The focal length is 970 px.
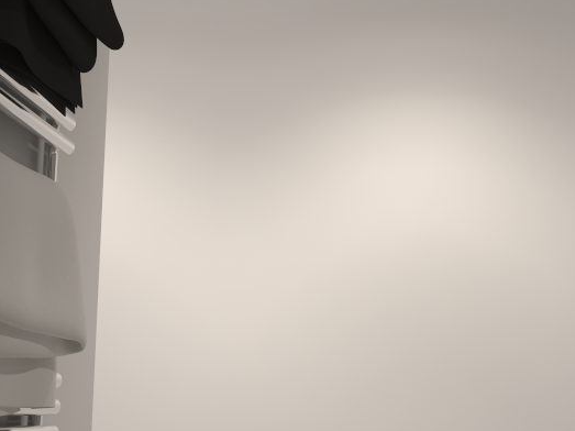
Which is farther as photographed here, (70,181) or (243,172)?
(243,172)

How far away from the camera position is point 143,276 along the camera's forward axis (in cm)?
297

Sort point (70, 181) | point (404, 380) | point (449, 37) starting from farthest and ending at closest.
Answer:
point (449, 37)
point (404, 380)
point (70, 181)

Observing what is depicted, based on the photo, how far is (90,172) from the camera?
1600 mm

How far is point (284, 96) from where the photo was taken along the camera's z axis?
9.91 feet

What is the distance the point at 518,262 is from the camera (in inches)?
111

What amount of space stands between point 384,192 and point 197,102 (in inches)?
25.7

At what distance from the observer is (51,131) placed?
51.8 inches

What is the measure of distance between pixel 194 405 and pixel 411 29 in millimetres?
1315

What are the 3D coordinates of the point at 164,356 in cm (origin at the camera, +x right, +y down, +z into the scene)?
(-36, 42, 291)

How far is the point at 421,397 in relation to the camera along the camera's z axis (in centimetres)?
278

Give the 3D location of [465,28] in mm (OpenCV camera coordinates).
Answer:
(552, -581, 2980)

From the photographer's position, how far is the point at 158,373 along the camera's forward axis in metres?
2.91

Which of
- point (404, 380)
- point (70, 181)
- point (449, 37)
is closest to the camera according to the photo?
point (70, 181)

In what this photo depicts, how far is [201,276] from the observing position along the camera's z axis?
9.66 ft

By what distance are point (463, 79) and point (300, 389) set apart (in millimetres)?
1052

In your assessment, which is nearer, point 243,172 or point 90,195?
point 90,195

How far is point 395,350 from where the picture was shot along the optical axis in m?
2.82

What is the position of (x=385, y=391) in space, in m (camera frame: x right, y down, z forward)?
(0.28, 0.51, 2.80)

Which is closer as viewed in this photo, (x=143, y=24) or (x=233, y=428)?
(x=233, y=428)

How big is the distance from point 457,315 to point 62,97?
5.86ft

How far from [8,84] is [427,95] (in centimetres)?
192

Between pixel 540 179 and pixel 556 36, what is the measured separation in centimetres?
46
